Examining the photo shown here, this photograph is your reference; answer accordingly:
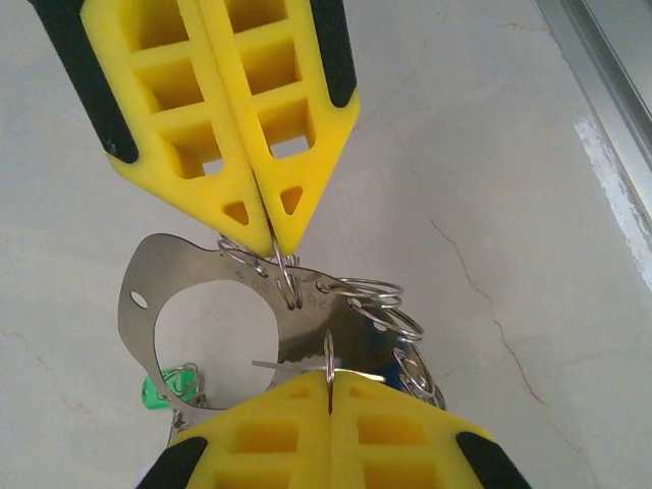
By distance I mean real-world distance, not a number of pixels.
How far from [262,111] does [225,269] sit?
0.063 meters

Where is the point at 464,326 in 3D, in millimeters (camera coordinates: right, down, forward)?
(64, 39, 187)

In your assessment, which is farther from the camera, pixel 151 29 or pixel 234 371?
pixel 234 371

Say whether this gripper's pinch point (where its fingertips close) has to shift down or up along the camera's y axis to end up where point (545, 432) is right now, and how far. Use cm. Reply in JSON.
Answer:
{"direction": "down", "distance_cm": 4.3}

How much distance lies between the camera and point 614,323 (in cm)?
16.4

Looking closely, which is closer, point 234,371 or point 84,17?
point 84,17

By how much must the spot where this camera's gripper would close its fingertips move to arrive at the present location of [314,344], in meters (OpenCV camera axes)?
(-0.005, -0.005, 0.024)

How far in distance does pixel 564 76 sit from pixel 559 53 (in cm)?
1.4

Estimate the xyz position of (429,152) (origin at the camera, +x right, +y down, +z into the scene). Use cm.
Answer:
(5.6, -5.0, 21.7)

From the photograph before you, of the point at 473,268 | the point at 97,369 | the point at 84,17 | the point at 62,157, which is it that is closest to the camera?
the point at 84,17

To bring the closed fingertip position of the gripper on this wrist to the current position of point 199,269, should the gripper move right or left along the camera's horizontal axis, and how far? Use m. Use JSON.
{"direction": "left", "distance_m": 0.043}

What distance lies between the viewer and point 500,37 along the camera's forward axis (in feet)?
0.714

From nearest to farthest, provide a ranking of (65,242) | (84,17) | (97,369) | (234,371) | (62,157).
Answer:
(84,17) < (234,371) < (97,369) < (65,242) < (62,157)

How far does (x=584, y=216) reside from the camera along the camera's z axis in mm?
179

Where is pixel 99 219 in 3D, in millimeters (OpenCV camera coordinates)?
(-183, -20, 320)

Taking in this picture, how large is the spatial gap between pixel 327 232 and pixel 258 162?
0.150 m

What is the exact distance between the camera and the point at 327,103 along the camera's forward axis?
0.264 ft

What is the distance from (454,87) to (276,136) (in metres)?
0.164

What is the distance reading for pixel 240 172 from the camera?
82mm

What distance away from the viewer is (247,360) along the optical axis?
229 millimetres

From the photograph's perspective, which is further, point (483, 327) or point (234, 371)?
point (234, 371)

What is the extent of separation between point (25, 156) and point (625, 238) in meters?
0.491

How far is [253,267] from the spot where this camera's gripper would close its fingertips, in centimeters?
4.8

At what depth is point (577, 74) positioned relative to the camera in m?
0.196

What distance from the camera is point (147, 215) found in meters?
0.298

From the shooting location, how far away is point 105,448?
257 mm

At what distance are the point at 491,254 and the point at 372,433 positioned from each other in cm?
14.2
